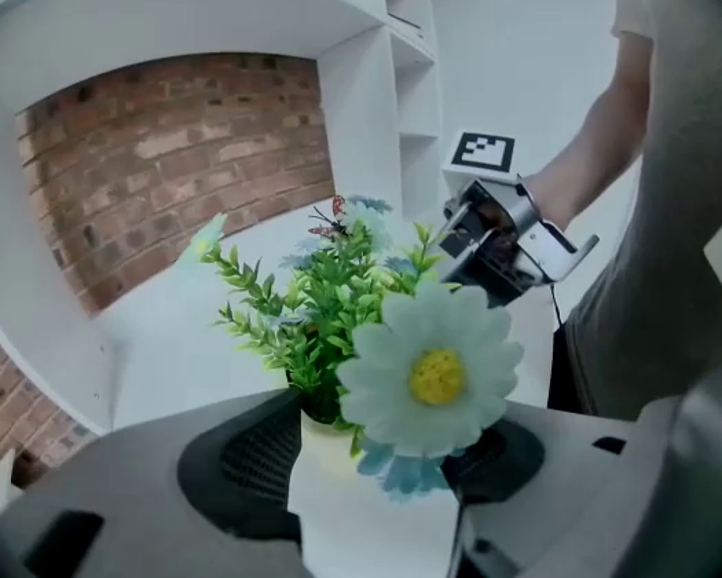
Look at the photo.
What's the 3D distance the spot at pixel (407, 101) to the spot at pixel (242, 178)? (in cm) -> 59.1
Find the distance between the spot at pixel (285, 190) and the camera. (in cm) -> 57.1
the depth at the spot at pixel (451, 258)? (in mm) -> 157
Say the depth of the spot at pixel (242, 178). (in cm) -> 46.5
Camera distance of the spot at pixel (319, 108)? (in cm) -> 54.1
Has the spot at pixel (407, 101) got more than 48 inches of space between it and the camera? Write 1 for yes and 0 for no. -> 0
